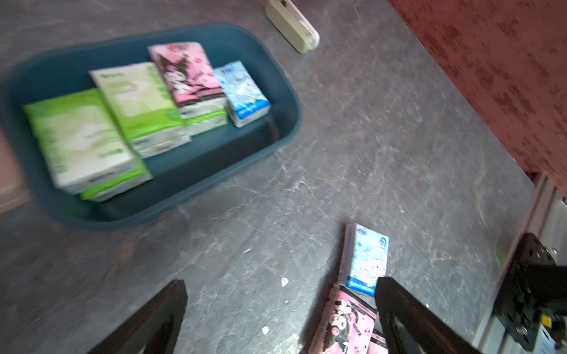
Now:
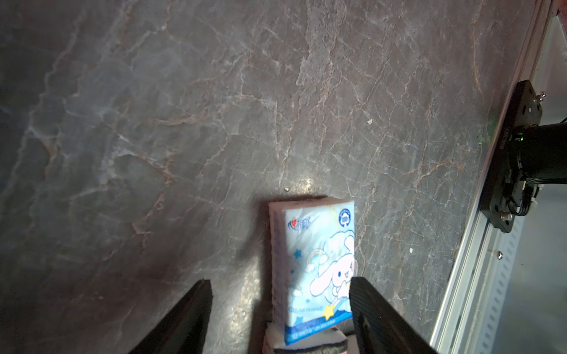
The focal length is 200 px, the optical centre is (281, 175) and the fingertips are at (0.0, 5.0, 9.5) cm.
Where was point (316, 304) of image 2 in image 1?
[364, 273]
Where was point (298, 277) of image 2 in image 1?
[357, 254]
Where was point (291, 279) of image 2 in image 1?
[354, 254]
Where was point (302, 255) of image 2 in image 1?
[361, 245]
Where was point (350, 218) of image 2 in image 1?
[386, 244]
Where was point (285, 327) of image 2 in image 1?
[347, 276]
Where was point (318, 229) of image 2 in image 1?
[369, 238]
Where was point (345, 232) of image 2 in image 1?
[382, 249]
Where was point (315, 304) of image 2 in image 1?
[363, 273]
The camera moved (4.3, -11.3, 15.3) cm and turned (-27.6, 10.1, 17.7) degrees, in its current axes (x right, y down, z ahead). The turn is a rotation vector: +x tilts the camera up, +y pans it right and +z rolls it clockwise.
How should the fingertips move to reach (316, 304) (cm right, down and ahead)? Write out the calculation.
Same point in image 1: (364, 273)
Lens distortion: small
Corrected for the turn = (364, 273) rotated by (27.6, -10.1, -17.7) degrees = (329, 148)
Parallax in y = 148 - 304 = -156 px
Pixels from centre = 148 - 175 = -27 px
Depth = (focal length * move down - pixels from centre * move ahead) / parallax = (200 * (-11.3) - (-27) * 15.3) / (-156) = (-2260 - (-413.1)) / (-156) = -1846.9 / (-156) = 11.8 cm
Right of the camera ~ 2.1 cm
Down from the camera ~ 7.1 cm
Offset = (right, down, depth) - fingertips = (2.1, 7.1, 11.8) - (0.0, 5.0, 9.5) = (2.1, 2.1, 2.3) cm
Between the fingers? no
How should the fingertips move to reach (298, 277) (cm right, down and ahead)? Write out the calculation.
Same point in image 1: (357, 254)
Lens distortion: small
Corrected for the turn = (357, 254) rotated by (27.6, -10.1, -17.7) degrees = (321, 135)
Parallax in y = 135 - 277 = -142 px
Pixels from centre = 135 - 175 = -40 px
Depth = (focal length * move down - pixels from centre * move ahead) / parallax = (200 * (-11.3) - (-40) * 15.3) / (-142) = (-2260 - (-612)) / (-142) = -1648 / (-142) = 11.6 cm
Right of the camera ~ 1.0 cm
Down from the camera ~ 5.5 cm
Offset = (right, down, depth) - fingertips = (1.0, 5.5, 11.6) - (0.0, 5.0, 9.5) = (1.0, 0.5, 2.1) cm
Between the fingers? no
